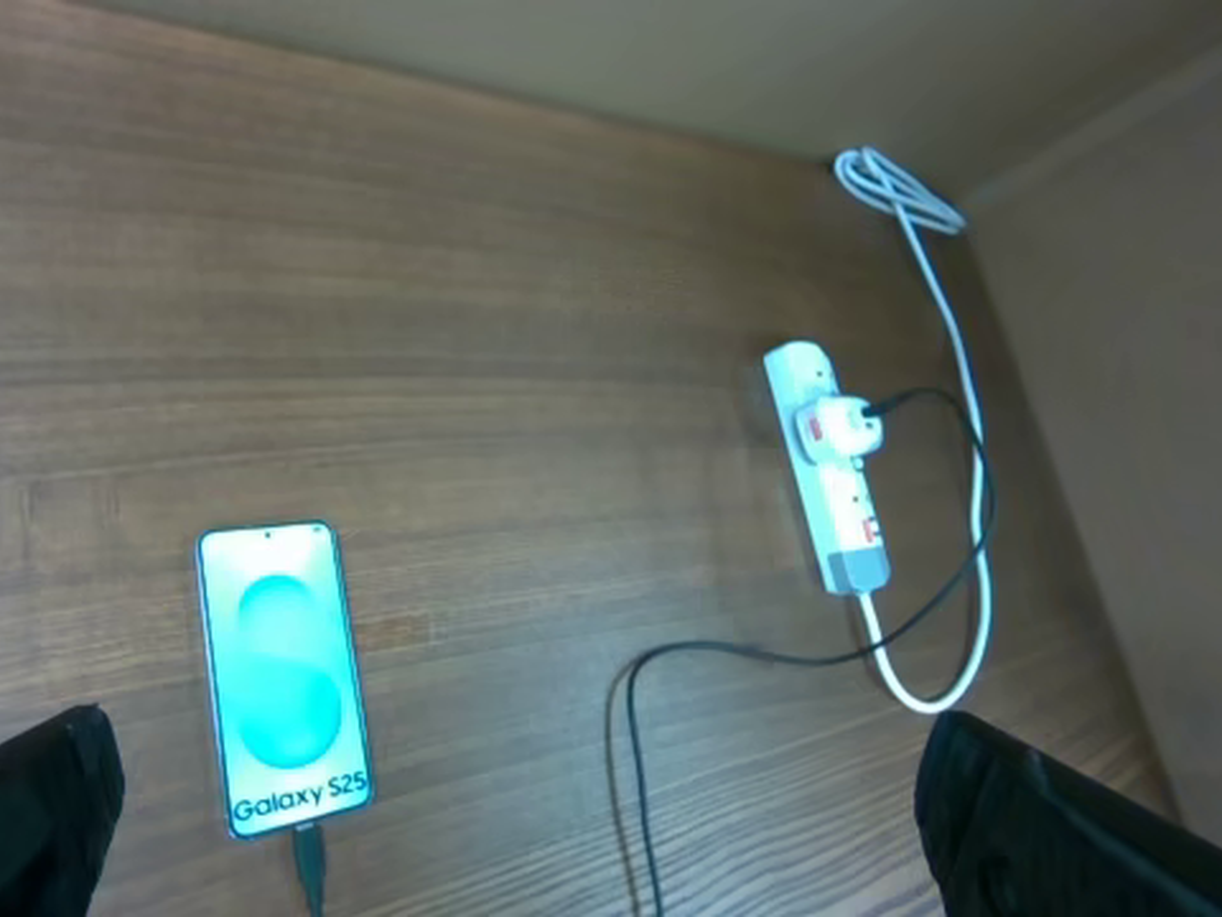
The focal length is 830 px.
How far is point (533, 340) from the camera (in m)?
0.563
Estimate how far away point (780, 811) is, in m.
0.550
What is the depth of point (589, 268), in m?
0.612
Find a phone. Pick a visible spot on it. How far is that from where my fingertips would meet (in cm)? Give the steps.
Where the fingertips would meet: at (523, 753), depth: about 9.5 cm
Phone: at (283, 676), depth: about 40.6 cm
Forward = object depth - fingertip depth = 40.6 - 9.5 = 31.1 cm
Right of the fingertips: about -12.1 cm
Down from the fingertips: about 7.2 cm
Total distance = sqrt(forward^2 + right^2 + down^2) = sqrt(31.1^2 + (-12.1)^2 + 7.2^2) = 34.1 cm
